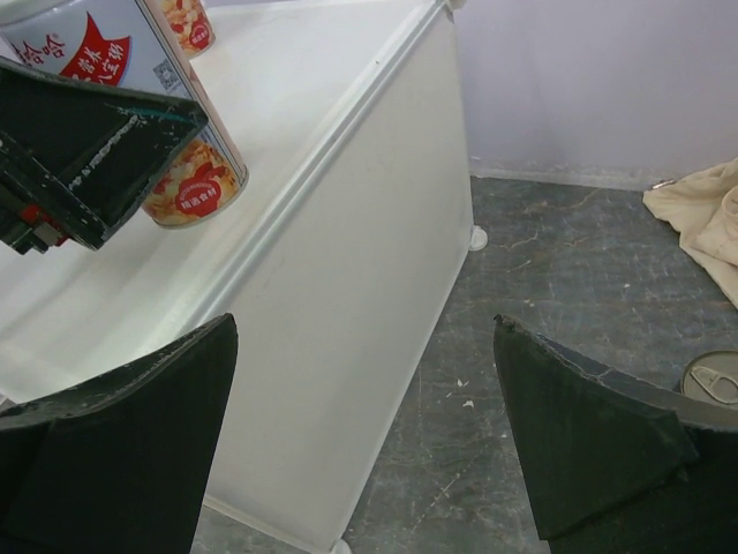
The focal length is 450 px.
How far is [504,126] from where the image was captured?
60.4 centimetres

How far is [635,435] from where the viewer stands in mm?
71

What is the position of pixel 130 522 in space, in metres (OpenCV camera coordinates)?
(-0.045, 0.046, 0.083)

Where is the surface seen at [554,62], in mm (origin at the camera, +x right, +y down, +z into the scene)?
(215, -249, 517)

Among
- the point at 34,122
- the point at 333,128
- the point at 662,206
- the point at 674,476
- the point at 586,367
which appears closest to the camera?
the point at 674,476

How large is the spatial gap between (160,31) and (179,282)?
0.115 m

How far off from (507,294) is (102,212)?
0.451 meters

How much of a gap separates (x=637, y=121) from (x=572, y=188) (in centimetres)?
11.4

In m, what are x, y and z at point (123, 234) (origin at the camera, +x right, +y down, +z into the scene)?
(-0.142, -0.025, 0.260)

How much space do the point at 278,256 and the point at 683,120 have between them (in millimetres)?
518

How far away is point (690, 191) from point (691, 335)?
194 mm

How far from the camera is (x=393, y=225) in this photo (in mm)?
363

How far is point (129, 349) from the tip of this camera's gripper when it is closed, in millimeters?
116

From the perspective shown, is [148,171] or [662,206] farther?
[662,206]

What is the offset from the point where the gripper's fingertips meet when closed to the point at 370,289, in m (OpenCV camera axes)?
(0.003, -0.009, 0.201)

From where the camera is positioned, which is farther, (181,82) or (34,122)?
(181,82)

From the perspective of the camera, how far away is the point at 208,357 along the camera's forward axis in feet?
0.400

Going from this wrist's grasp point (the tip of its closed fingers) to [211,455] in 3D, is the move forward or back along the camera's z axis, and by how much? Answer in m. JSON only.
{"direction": "back", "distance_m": 0.024}

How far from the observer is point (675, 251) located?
1.703 ft

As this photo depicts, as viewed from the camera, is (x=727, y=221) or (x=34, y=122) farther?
(x=727, y=221)

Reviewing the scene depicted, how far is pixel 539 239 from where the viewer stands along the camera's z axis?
577 millimetres

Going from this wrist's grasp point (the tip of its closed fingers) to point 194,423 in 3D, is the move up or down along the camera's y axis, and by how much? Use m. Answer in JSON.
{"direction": "down", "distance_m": 0.020}

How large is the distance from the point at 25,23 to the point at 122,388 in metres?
0.170

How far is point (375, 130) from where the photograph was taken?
30.4 centimetres

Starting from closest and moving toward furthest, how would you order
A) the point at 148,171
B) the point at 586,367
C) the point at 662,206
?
the point at 586,367
the point at 148,171
the point at 662,206

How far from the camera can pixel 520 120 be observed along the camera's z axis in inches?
23.14

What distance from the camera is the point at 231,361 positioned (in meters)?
0.143
